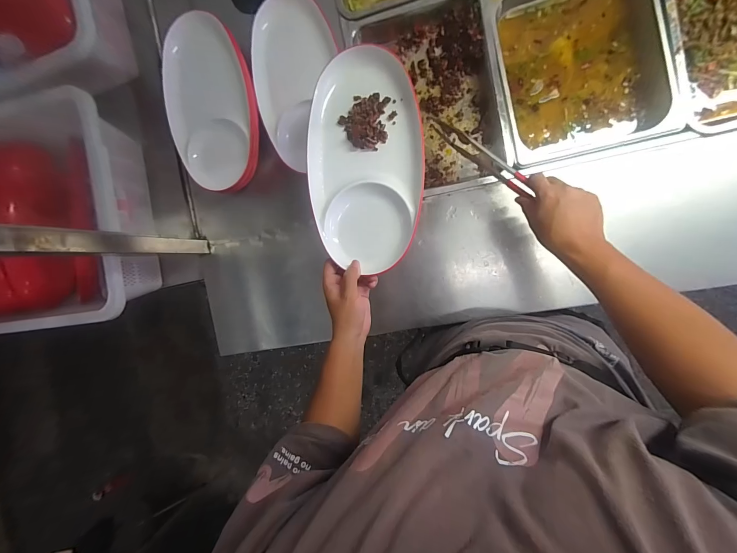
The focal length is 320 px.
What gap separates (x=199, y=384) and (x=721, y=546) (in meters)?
1.882

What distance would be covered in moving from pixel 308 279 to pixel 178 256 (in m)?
0.364

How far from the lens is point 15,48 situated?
0.551 meters

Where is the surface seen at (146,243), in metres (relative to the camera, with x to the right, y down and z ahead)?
(-0.541, -0.081, 0.777)

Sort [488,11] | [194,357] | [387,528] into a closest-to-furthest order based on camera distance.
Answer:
[387,528], [488,11], [194,357]

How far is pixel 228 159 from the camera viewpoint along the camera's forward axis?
0.625 metres

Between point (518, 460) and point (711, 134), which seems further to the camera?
point (711, 134)

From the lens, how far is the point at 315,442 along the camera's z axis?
0.426m

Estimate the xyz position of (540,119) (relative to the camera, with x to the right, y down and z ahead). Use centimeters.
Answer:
(32.6, -29.6, 60.3)

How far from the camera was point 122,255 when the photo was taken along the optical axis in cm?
60.1

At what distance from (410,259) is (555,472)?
424 millimetres

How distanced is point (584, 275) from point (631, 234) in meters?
0.251

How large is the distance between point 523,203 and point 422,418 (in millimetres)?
350

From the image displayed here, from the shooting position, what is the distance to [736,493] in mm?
216

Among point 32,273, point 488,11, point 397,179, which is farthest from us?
point 32,273

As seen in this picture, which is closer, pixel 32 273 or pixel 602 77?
pixel 602 77

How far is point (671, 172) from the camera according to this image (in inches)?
21.04

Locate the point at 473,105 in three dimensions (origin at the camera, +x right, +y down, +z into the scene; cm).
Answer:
(20.5, -33.5, 62.5)

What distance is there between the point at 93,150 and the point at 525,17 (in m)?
0.813

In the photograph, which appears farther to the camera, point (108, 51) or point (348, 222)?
point (108, 51)

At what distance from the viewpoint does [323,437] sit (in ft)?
1.404

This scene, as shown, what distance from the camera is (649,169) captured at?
0.546m

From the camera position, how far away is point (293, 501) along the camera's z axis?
310mm
